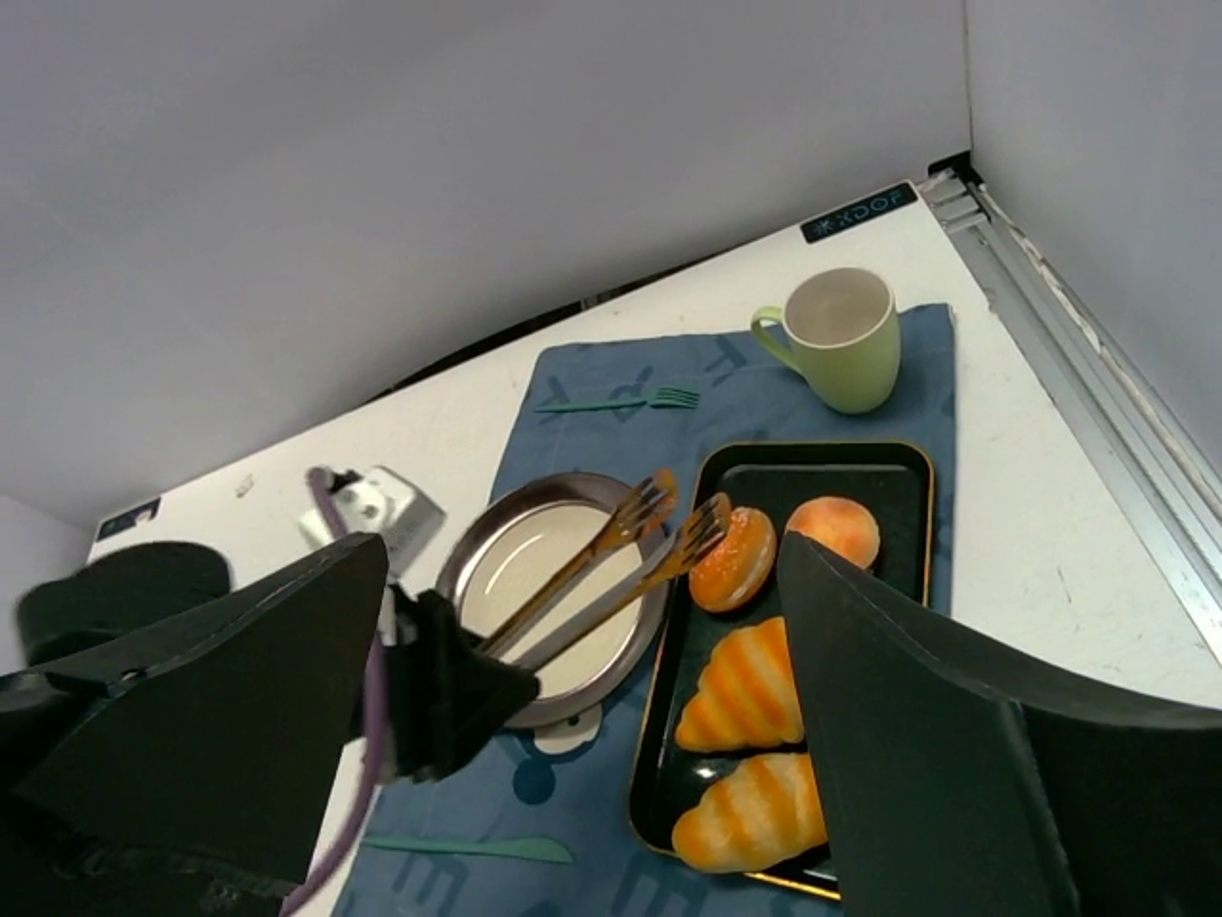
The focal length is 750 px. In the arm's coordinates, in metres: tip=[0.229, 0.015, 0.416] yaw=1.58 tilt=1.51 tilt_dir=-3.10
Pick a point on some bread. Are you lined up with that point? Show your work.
Bread: at (757, 816)
Where the gripper would land if it went straight down: (877, 850)
Error right in the image ≈ -0.061 m
Error up in the image ≈ 0.016 m
Image right, in the arm's axes = (cos(yaw), sin(yaw)) = (cos(1.58), sin(1.58)) = (-0.009, 1.000)
Image up, in the arm's axes = (-sin(yaw), cos(yaw)) = (-1.000, -0.009)
Move = error right × image right + error up × image up = -0.061 × (-0.009, 1.000) + 0.016 × (-1.000, -0.009) = (-0.015, -0.061) m
Target = tip + move = (0.229, 0.015) + (-0.015, -0.061) = (0.214, -0.046) m
Distance to move = √((-0.015)² + (-0.061)²) = 0.063 m
Lined up (within 0.02 m)? 0.063 ≥ 0.02, so no
